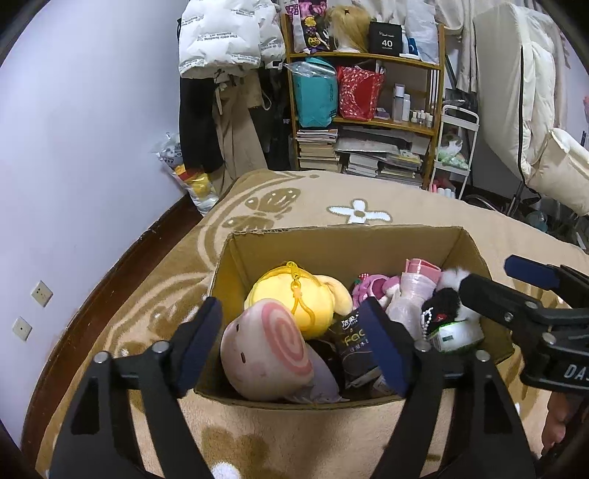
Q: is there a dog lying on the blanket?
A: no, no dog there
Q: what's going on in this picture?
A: black gripper fingers with blue pads are in front of an open box of soft toys and other bits on a tan patterned blanket, with a shelf and hanging clothes behind.
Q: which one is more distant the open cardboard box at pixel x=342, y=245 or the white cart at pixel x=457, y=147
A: The white cart.
